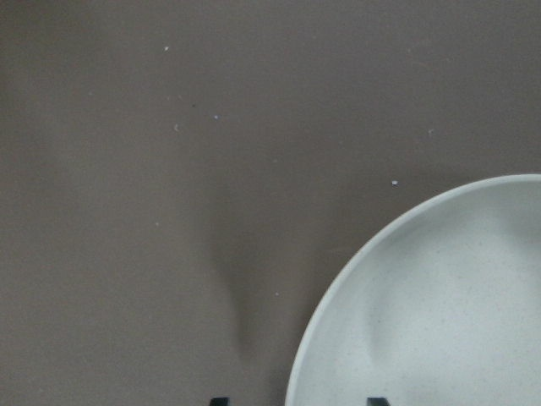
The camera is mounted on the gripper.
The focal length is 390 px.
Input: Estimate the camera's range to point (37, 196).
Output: Somewhere near 16.5 cm.
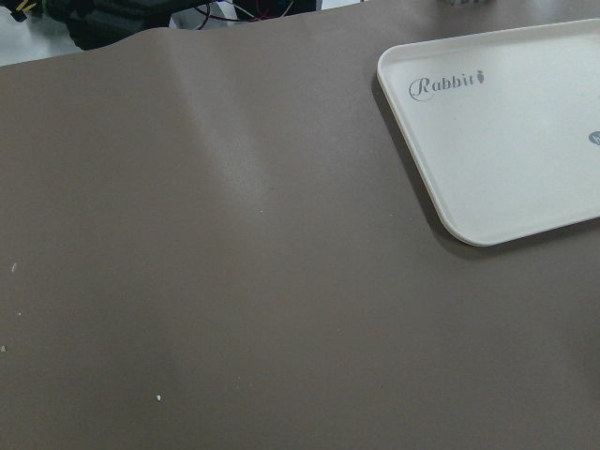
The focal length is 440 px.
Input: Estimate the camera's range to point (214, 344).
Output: Somewhere near 31.6 cm.
